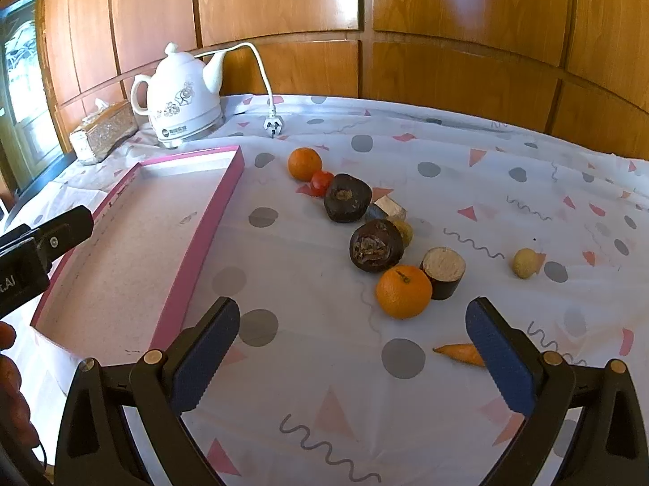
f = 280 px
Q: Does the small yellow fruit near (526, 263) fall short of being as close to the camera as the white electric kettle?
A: No
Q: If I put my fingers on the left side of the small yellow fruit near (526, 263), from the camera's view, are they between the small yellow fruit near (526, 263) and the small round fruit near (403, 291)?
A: Yes
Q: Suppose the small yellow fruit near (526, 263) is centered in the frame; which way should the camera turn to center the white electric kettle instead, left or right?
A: Left
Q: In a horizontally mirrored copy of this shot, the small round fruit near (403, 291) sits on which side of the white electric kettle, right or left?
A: Left
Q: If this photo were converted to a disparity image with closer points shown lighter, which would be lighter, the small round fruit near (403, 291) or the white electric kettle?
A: The small round fruit
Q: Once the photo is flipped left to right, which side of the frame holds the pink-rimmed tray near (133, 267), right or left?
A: Right
